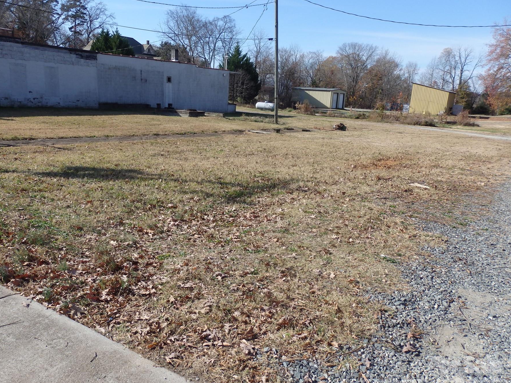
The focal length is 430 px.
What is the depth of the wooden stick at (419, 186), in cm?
804.6
